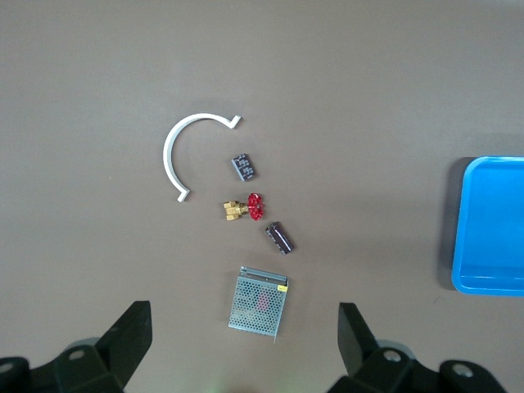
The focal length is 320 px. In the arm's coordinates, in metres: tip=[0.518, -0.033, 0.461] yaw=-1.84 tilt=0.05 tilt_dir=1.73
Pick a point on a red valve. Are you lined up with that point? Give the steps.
Red valve: pixel (255, 205)
Spot straight below the gripper: (270, 205)
Error right in the picture ≈ -0.026 m
Error up in the picture ≈ 0.006 m
Picture right, in the arm's axes = (cos(yaw), sin(yaw)) = (cos(-1.84), sin(-1.84)) = (-0.266, -0.964)
Picture up, in the arm's axes = (-sin(yaw), cos(yaw)) = (0.964, -0.266)
Move = error right * picture right + error up * picture up = -0.026 * (-0.266, -0.964) + 0.006 * (0.964, -0.266) = (0.013, 0.023) m
Goal = tip + move = (0.518, -0.033) + (0.013, 0.023) = (0.531, -0.010) m
Distance to move = sqrt(0.013^2 + 0.023^2) = 0.026 m
Lined up (within 0.02 m)? 0.026 >= 0.02, so no
